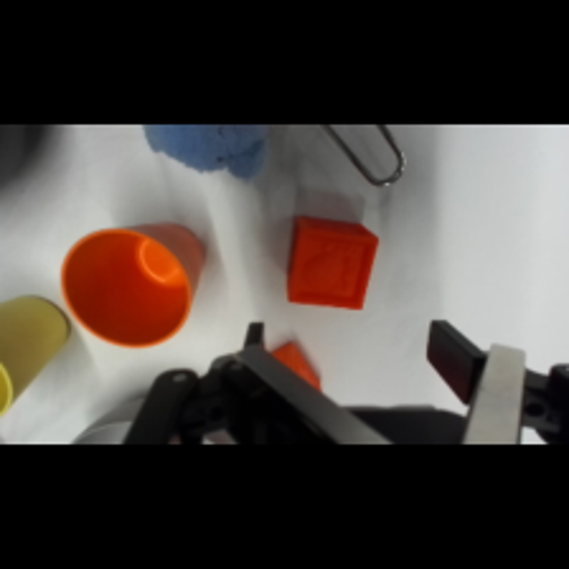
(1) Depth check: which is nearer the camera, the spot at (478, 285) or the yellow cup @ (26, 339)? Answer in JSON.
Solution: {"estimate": "yellow cup @ (26, 339)"}
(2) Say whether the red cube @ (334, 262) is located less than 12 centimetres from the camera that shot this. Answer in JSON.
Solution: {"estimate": false}
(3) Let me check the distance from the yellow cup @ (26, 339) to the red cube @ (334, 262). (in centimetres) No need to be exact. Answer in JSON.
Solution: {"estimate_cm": 23}
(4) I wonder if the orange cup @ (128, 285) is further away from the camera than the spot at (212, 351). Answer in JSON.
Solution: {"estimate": false}
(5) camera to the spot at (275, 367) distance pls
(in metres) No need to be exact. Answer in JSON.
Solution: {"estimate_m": 0.10}
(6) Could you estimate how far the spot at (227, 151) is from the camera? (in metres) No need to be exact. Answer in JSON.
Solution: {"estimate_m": 0.15}
